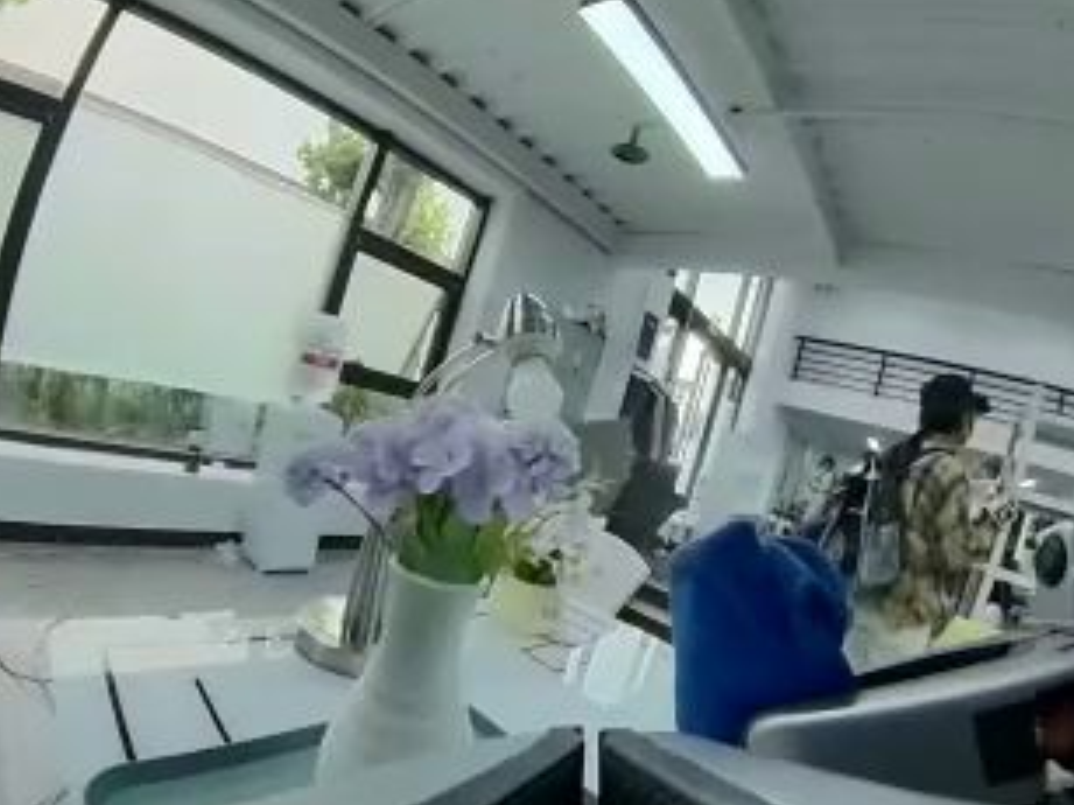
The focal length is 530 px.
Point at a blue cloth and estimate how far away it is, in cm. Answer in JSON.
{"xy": [764, 614], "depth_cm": 14.6}
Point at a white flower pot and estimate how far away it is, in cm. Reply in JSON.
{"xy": [404, 705], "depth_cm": 28.5}
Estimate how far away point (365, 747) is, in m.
0.279
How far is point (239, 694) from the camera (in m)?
0.416
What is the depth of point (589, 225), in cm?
404.0
